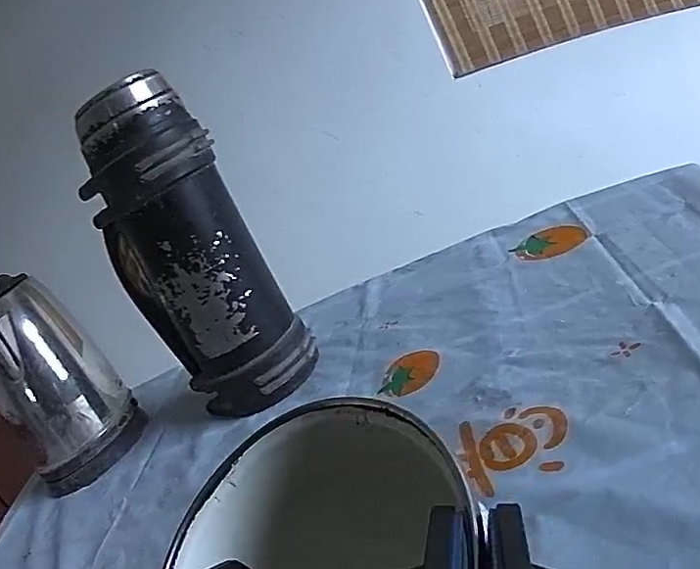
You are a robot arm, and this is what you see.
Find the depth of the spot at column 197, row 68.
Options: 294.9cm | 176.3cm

176.3cm

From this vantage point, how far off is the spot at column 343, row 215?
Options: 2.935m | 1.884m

1.884m

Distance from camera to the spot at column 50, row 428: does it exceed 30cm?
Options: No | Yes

Yes

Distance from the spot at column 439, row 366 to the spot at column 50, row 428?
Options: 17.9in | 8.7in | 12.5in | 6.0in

17.9in

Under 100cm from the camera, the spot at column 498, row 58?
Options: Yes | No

No

